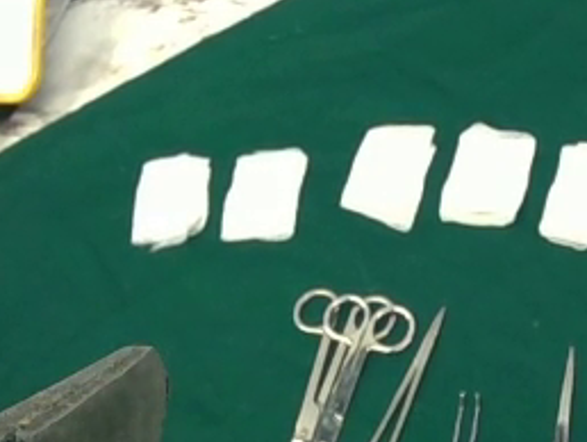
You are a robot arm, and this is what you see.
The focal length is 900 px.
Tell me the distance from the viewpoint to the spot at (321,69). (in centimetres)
~63.5 cm
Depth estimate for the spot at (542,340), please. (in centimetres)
~46.7 cm
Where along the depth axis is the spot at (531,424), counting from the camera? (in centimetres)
~44.4 cm
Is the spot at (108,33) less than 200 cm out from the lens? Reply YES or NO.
YES
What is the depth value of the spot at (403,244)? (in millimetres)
~531 mm
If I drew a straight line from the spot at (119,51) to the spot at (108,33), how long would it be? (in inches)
~1.1 in
